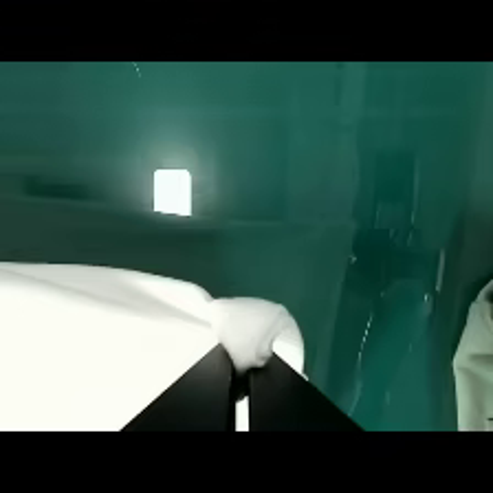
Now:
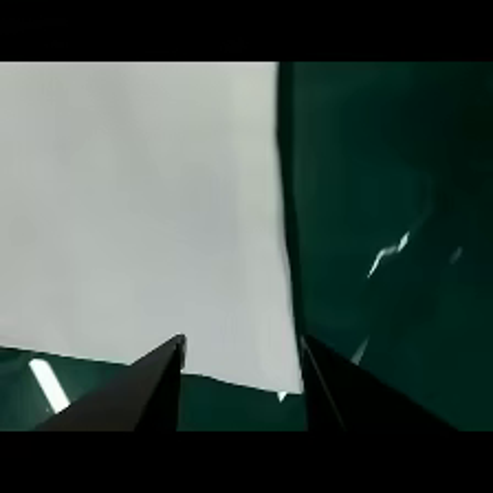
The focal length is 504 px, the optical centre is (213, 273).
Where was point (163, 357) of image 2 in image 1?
on the gripper
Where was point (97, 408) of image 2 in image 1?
on the gripper
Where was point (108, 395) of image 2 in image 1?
on the gripper
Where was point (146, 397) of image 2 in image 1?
on the gripper
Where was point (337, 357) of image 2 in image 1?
on the gripper
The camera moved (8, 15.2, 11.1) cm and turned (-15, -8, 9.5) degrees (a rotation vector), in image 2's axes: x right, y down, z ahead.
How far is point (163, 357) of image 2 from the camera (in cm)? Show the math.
Same point in image 1: it moves with the camera, so can't triangulate
Depth by eye ≈ 14.5 cm
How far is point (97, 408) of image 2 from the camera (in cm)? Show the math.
Same point in image 1: it moves with the camera, so can't triangulate
Depth by eye ≈ 11.2 cm
